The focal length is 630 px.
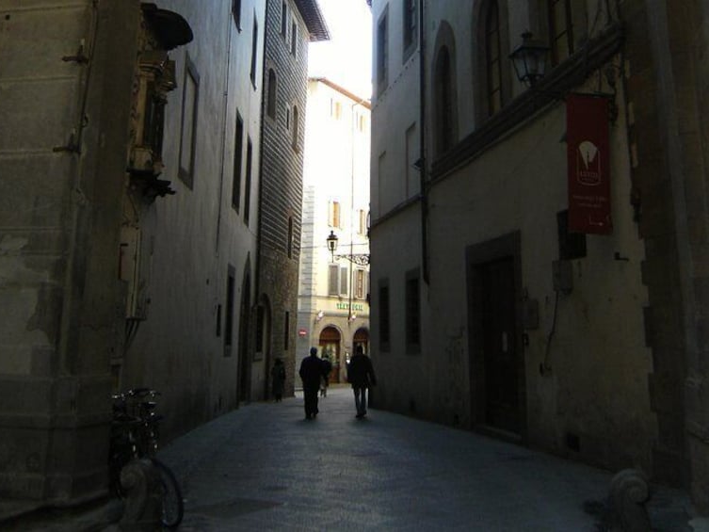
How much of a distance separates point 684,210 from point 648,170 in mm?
1851

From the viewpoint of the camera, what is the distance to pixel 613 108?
23.7 ft

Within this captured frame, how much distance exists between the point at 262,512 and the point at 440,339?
25.6 feet

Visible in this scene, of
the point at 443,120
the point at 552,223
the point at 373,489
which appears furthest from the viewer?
the point at 443,120

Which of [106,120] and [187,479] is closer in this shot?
[106,120]

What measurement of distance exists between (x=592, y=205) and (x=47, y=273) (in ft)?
18.3

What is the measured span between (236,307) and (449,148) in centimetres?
680

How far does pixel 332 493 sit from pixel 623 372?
3.50 metres

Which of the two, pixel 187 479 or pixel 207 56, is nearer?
pixel 187 479

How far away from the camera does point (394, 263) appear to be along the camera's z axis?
16.2 meters

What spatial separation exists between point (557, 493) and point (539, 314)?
10.9 ft

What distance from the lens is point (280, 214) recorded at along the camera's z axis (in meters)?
21.7

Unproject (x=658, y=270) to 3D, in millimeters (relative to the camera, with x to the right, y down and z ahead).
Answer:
(3132, 48, 6424)

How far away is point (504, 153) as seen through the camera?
33.4 ft

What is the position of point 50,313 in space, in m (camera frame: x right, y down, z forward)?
(-2.39, 0.37, 5.03)

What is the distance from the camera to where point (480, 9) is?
11.3 m

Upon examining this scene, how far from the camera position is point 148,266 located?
311 inches

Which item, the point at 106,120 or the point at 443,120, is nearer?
the point at 106,120

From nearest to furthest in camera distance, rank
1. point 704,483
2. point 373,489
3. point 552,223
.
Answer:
1. point 704,483
2. point 373,489
3. point 552,223

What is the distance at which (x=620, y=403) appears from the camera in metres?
7.01

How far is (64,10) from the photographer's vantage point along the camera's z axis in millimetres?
5390

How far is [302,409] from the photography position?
16.6 meters

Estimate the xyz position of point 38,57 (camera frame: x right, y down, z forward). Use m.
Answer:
(-2.65, -1.74, 5.36)
